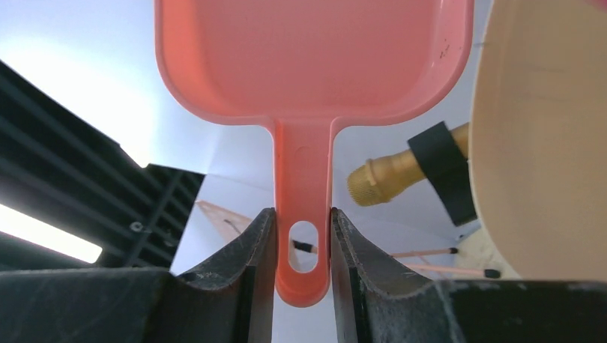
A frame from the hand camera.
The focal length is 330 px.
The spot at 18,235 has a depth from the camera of 182.8 centimetres.
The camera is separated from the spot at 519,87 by 15.7 centimetres.
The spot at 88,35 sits 74.4 centimetres from the camera.
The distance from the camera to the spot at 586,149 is 14.4 centimetres.
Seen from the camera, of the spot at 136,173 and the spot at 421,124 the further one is the spot at 136,173.
